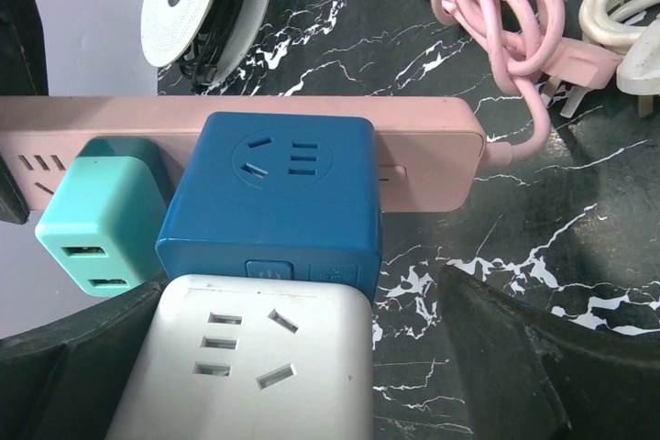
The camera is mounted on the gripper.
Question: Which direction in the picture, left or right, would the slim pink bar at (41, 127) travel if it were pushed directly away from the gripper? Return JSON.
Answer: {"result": "left"}

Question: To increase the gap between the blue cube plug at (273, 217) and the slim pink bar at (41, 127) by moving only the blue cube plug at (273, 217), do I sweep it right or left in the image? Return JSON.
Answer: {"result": "right"}

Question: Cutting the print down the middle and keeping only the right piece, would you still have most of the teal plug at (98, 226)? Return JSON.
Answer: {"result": "no"}

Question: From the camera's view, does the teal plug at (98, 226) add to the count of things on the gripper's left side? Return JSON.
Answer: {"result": "yes"}

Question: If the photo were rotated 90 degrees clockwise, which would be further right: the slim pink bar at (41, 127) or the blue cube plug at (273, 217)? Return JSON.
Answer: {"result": "the slim pink bar"}

